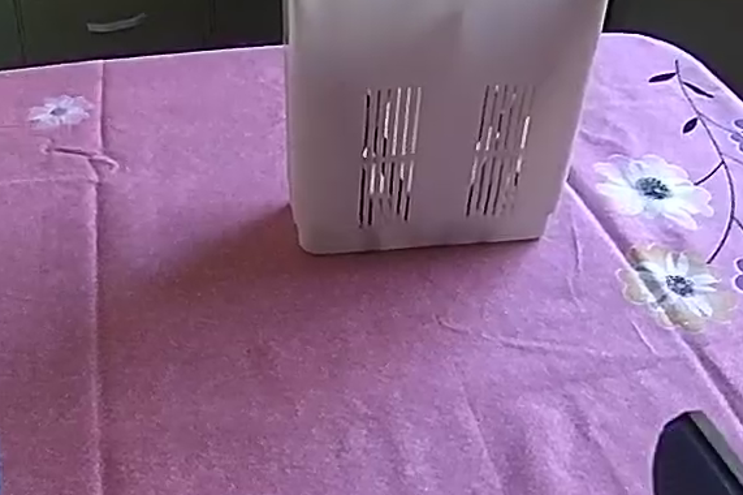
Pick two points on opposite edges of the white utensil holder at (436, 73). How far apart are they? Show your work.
True span ≈ 13.6 cm
Edges: (286, 82), (589, 68)
Span in the image = √((589 - 286)² + (82 - 68)²) = 303 px
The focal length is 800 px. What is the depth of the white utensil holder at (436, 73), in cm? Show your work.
Depth = focal length × true span / span in the image = 800 × 13.6 / 303 = 35.9 cm
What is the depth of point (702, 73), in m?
0.576
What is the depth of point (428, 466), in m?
0.300
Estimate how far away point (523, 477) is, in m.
0.294
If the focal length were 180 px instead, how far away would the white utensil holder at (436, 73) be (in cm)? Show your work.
Depth = focal length × true span / span in the image = 180 × 13.6 / 303 = 8.1 cm
